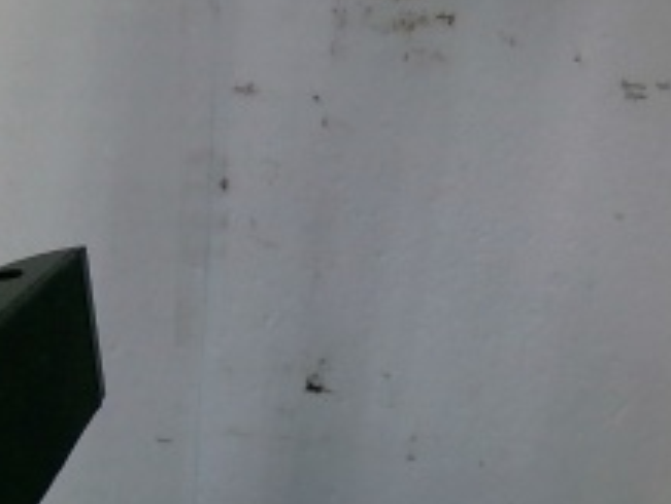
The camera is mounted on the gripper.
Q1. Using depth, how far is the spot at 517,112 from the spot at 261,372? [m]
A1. 0.123

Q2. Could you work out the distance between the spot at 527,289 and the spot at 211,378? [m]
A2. 0.113

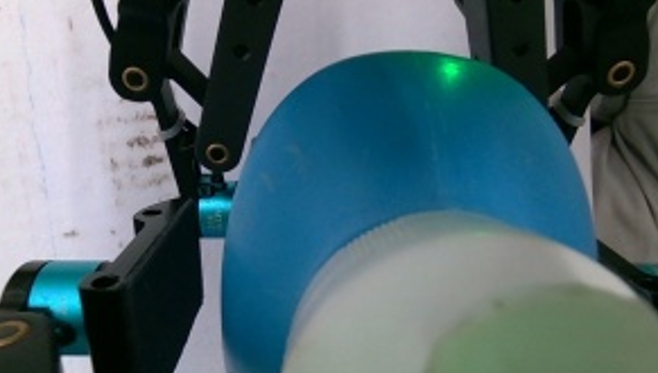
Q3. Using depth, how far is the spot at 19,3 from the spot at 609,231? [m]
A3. 0.432

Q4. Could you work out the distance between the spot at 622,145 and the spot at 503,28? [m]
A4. 0.410

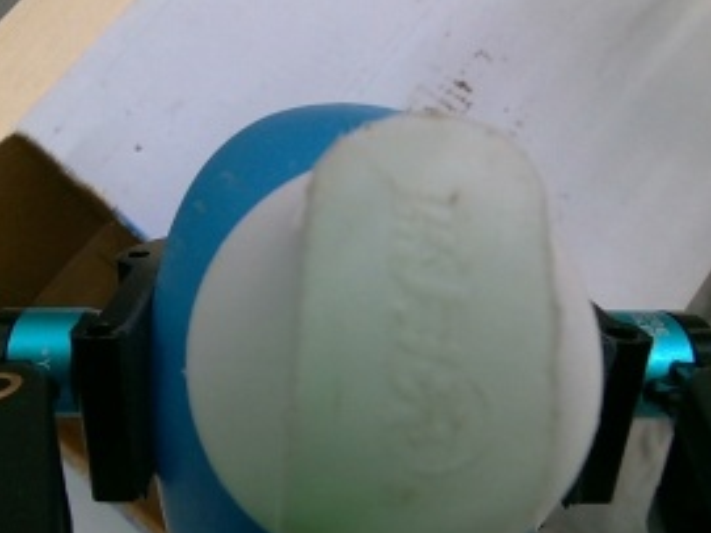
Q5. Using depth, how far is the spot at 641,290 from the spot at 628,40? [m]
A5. 0.211

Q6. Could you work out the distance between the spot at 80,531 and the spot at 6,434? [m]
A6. 0.395

